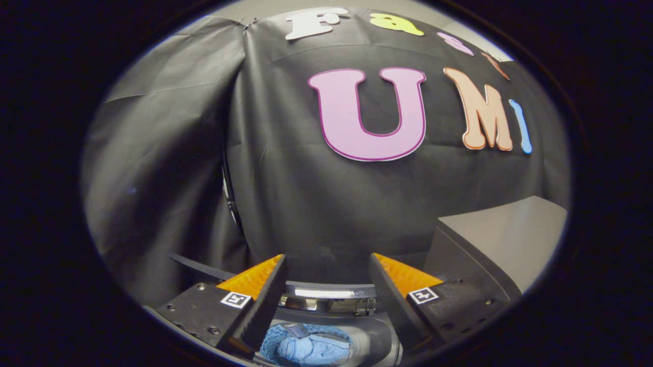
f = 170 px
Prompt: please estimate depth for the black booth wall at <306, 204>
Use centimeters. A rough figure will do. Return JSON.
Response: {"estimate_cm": 45}

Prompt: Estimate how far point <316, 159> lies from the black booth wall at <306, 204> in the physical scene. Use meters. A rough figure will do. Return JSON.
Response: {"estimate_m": 0.14}

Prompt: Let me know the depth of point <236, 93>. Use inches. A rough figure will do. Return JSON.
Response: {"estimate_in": 13}

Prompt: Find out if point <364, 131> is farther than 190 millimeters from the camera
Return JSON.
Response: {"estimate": true}

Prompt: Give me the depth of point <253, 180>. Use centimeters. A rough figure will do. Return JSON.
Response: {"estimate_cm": 41}

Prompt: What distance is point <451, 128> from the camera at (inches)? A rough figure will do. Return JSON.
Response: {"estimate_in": 13}

